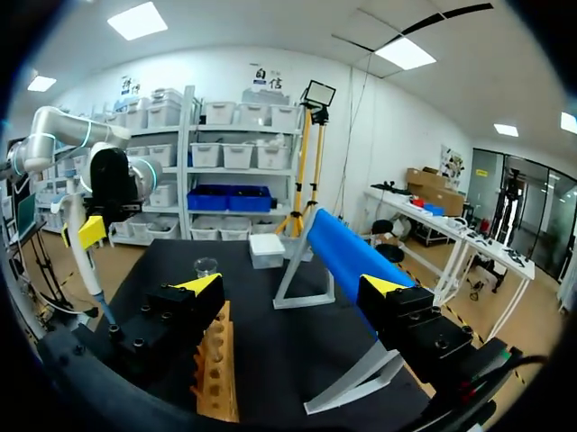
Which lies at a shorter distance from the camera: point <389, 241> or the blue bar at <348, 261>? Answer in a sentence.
Of point <389, 241> and the blue bar at <348, 261>, the one in front from the camera's view is the blue bar at <348, 261>.
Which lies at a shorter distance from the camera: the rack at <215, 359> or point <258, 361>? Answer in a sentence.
Of the rack at <215, 359> and point <258, 361>, the one in front from the camera's view is the rack at <215, 359>.
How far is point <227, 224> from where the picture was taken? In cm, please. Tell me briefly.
The camera sees point <227, 224> at a depth of 211.0 centimeters.
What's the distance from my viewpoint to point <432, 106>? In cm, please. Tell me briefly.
The depth of point <432, 106> is 266.9 centimeters.
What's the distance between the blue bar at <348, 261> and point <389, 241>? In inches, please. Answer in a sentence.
A string stretched from the blue bar at <348, 261> to point <389, 241> would measure 84.9 inches.
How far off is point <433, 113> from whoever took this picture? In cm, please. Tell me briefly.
In camera coordinates, point <433, 113> has a depth of 271.9 centimeters.
